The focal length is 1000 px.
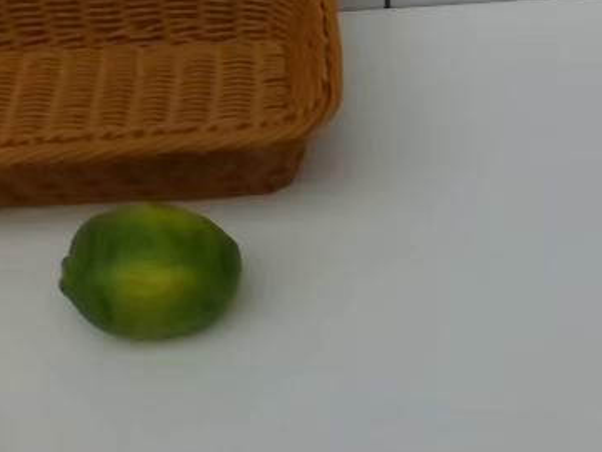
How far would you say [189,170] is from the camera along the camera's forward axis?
53.0 cm

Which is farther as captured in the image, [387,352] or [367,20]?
[367,20]

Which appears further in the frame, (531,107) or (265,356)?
(531,107)

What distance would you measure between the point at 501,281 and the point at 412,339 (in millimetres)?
58

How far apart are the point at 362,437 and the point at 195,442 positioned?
0.246 feet

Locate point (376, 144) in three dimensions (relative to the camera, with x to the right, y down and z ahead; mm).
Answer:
(44, -47, 587)

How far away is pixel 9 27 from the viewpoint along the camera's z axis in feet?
2.179

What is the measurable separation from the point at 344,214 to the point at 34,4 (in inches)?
10.24

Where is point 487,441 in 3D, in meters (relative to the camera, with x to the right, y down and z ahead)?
(0.082, 0.094, 0.438)

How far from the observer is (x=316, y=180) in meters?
0.568

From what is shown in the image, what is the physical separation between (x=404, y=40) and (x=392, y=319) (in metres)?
0.235

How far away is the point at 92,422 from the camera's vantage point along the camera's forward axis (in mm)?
459

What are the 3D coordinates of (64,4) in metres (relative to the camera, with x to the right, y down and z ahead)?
(-0.152, -0.142, 0.653)

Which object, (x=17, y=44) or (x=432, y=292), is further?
(x=17, y=44)

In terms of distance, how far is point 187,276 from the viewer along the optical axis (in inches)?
18.05

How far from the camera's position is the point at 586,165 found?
560 mm

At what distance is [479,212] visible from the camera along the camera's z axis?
1.771ft

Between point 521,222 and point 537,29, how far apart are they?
179mm

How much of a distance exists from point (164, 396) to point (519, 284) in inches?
7.21

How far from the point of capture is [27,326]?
1.656ft

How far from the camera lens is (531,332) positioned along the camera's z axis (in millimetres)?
479
